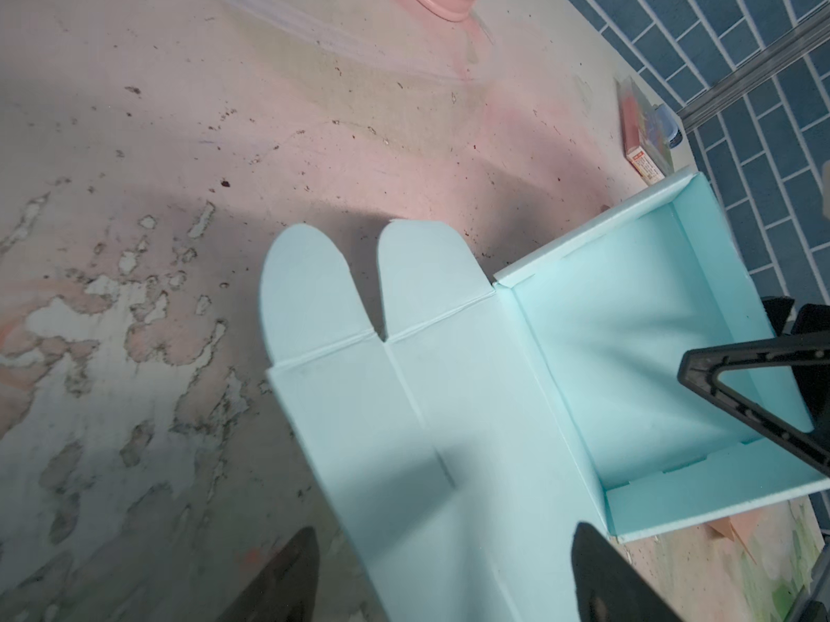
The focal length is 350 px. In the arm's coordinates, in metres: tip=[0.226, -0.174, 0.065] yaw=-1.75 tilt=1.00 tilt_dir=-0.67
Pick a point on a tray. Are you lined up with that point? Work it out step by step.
Tray: pixel (632, 349)
Where the gripper would land, going straight down: (348, 524)
Error right in the picture ≈ 0.146 m
Error up in the picture ≈ 0.082 m
Picture right, in the arm's axes = (cos(yaw), sin(yaw)) = (cos(-1.75), sin(-1.75)) = (-0.178, -0.984)
Picture up, in the arm's axes = (-sin(yaw), cos(yaw)) = (0.984, -0.178)
Move = error right * picture right + error up * picture up = 0.146 * (-0.178, -0.984) + 0.082 * (0.984, -0.178) = (0.055, -0.158) m
Target = tip + move = (0.226, -0.174) + (0.055, -0.158) = (0.281, -0.332) m
Distance to move = sqrt(0.055^2 + (-0.158)^2) = 0.167 m
Lined up (within 0.02 m)? 0.167 >= 0.02, so no
